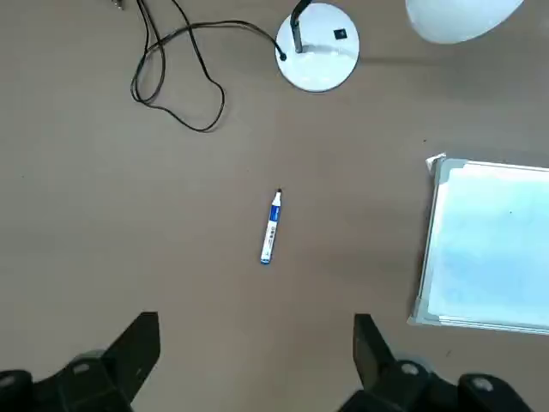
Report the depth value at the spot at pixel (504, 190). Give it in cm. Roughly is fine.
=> approximately 57 centimeters
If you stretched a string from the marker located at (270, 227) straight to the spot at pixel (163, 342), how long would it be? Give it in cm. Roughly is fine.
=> approximately 30 centimeters
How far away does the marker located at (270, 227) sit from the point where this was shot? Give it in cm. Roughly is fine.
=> approximately 59 centimeters
